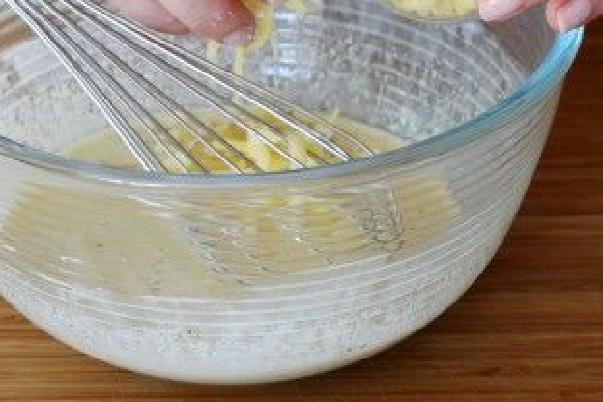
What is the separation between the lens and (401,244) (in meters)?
0.88

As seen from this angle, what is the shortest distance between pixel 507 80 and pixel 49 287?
0.29 metres

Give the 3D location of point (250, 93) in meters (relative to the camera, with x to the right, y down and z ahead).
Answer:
(-0.02, -0.05, 0.94)

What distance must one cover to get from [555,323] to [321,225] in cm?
20

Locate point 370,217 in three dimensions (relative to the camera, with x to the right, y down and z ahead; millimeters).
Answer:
(30, 7, 861)

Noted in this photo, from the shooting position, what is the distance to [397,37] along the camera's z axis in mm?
1099

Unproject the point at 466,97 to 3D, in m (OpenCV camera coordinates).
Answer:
(0.09, -0.06, 1.08)

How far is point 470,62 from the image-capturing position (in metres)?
1.07

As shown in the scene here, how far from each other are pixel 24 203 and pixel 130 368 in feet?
0.36

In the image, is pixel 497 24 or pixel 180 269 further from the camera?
pixel 497 24

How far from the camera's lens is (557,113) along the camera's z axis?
1.17 m

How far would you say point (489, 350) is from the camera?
0.98 metres

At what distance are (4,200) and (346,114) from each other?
288 millimetres

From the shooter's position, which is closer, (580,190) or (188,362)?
(188,362)

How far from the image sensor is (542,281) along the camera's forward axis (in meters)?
1.03

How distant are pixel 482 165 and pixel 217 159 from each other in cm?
16

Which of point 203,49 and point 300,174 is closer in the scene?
point 300,174

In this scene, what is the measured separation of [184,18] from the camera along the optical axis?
0.93 meters

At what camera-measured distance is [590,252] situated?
1.05m

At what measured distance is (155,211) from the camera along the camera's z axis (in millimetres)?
842

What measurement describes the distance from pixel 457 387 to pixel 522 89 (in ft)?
0.54
